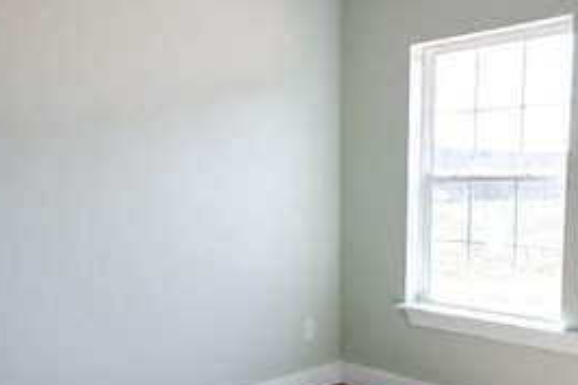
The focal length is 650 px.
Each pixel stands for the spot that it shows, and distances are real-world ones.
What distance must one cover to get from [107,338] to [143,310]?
0.22 m

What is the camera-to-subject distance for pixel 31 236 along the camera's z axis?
8.51ft

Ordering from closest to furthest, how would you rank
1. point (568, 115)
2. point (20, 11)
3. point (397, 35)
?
point (20, 11) → point (568, 115) → point (397, 35)

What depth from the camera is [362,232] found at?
383 cm

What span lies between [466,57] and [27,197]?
2.27 metres

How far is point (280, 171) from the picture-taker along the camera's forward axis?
3.59m

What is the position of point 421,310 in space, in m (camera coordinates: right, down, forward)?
(0.71, 0.65, 3.52)

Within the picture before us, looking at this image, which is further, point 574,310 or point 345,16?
point 345,16

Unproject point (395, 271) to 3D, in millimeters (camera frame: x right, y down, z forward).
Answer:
(587, 454, 3668)

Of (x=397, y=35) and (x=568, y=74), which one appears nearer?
(x=568, y=74)

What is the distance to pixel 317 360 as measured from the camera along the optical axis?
3836 mm

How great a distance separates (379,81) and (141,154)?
57.8 inches

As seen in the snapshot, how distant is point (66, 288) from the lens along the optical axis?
270 cm

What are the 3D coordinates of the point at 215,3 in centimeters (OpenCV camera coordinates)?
(-37, -91, 326)

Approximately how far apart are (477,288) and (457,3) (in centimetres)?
144

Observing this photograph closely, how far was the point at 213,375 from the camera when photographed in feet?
10.7

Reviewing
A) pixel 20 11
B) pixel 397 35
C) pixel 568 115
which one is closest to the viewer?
pixel 20 11

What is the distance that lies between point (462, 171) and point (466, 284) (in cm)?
59

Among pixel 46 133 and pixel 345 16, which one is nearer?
pixel 46 133

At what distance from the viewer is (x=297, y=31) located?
367 centimetres

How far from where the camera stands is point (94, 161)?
9.16 ft

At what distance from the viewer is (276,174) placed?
356cm

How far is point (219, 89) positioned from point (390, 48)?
1009mm
